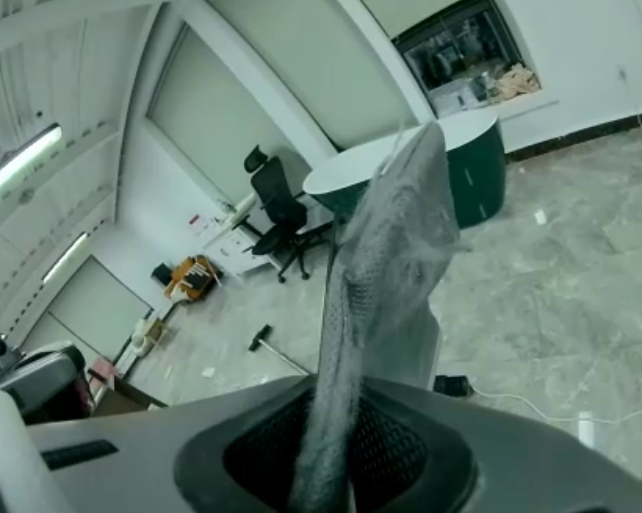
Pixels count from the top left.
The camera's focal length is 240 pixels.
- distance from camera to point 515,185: 122 cm
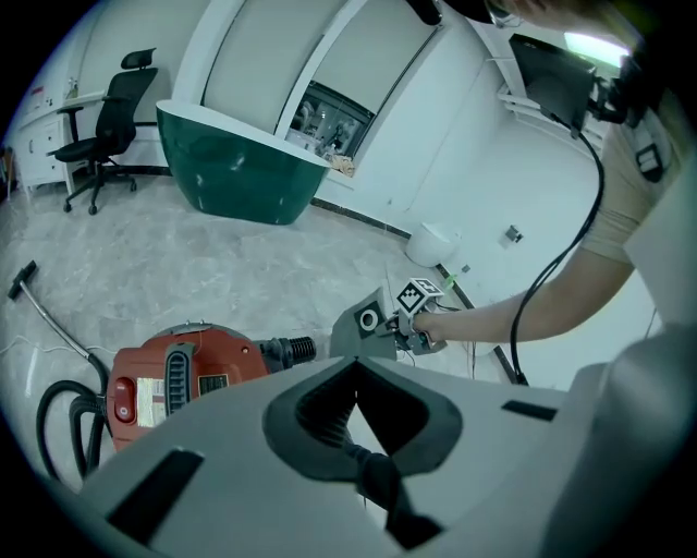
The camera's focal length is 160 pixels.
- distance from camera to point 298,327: 72 cm
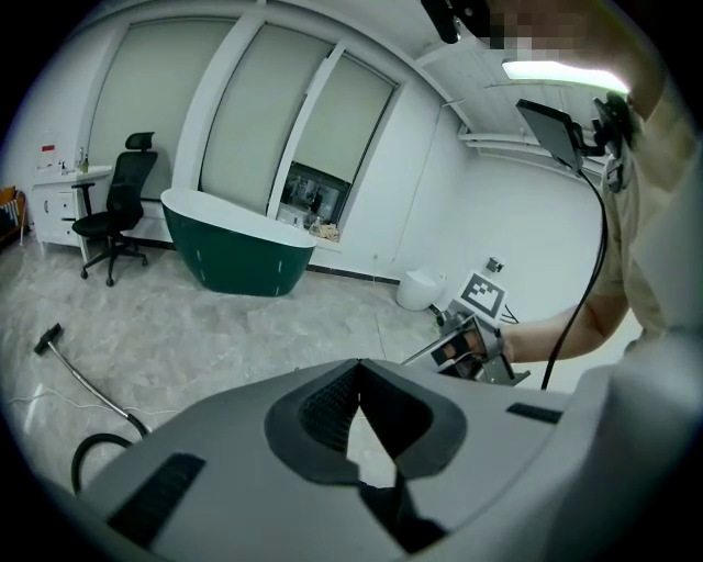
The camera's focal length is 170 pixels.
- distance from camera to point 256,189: 145 cm
